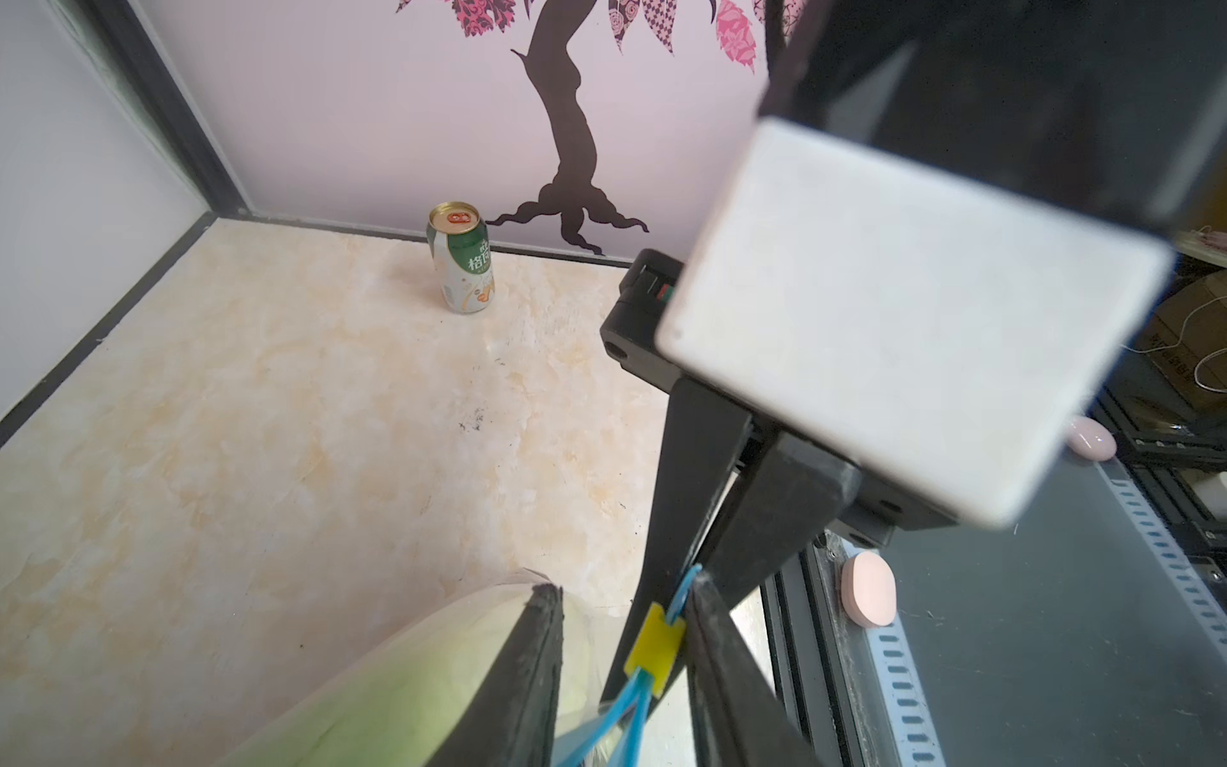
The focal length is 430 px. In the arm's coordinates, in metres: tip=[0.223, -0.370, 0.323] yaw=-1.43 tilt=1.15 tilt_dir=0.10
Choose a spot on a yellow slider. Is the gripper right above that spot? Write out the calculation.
Yellow slider: at (654, 647)
Spot straight below the gripper: (580, 702)
Offset right in the picture ≈ 0.010 m
Offset up in the picture ≈ -0.005 m, after correcting for the viewing angle (in raw pixels, the point is above the landing spot)
Picture right, in the arm's axes = (cos(yaw), sin(yaw)) = (cos(-1.43), sin(-1.43)) = (0.140, -0.990)
Picture up, in the arm's axes = (-sin(yaw), cos(yaw)) = (0.990, 0.140)
Move = offset right · picture right + offset up · picture up = 0.010 · (0.140, -0.990) + (-0.005) · (0.990, 0.140) = (-0.004, -0.011) m
New position = tip + move = (0.223, -0.370) + (-0.004, -0.011) = (0.219, -0.381) m
Length of the move = √((-0.004)² + (-0.011)²) = 0.012 m
Lined up (within 0.02 m)? 0.012 < 0.02, so yes
